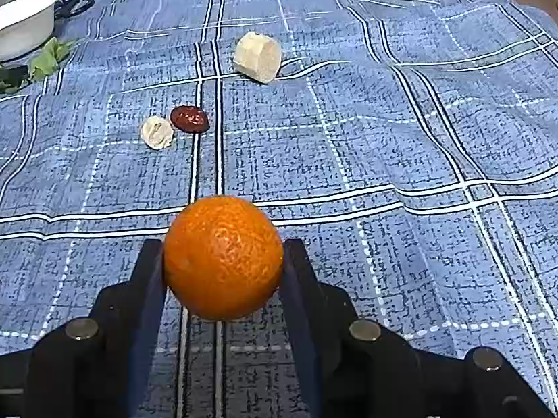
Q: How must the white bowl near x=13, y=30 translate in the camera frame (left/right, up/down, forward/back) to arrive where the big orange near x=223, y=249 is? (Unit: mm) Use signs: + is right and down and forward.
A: 250, 168, -344
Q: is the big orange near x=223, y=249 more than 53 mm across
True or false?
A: False.
